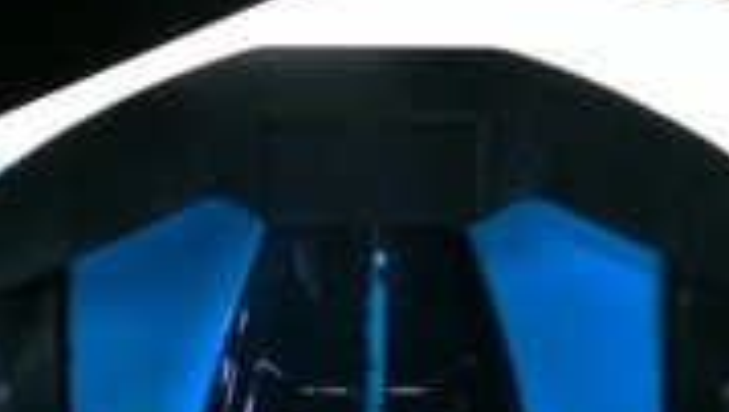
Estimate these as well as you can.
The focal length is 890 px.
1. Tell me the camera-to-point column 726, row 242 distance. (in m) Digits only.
0.073
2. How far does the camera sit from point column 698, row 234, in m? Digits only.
0.073
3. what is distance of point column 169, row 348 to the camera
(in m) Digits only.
0.071
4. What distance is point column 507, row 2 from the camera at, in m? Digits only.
0.590
